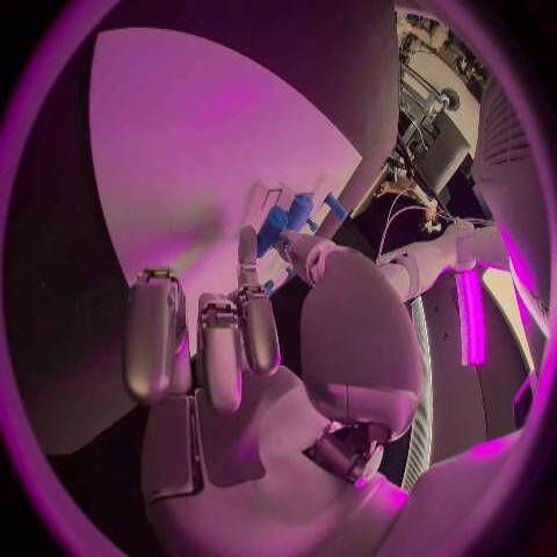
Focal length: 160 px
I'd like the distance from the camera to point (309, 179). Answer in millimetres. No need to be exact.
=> 178 mm.
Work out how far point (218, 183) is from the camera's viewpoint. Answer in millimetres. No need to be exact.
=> 97 mm.
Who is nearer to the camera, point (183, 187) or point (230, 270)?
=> Point (183, 187).
